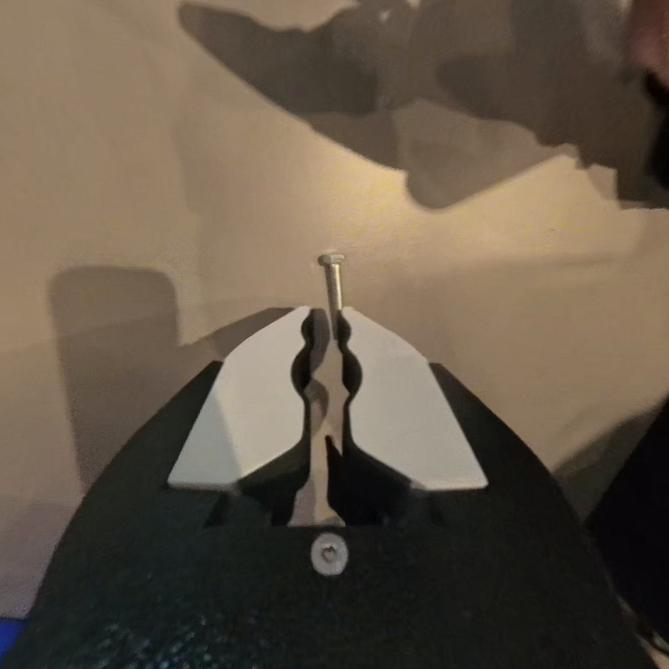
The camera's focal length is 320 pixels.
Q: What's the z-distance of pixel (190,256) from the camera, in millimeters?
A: Roughly 142 millimeters
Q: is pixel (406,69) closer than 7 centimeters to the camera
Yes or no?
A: No
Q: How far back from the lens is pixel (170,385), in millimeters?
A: Roughly 157 millimeters
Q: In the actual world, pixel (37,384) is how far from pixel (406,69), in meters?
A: Roughly 0.217 meters
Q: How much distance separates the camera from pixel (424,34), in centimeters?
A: Roughly 13.5 centimeters
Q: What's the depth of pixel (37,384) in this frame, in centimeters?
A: Roughly 14.4 centimeters
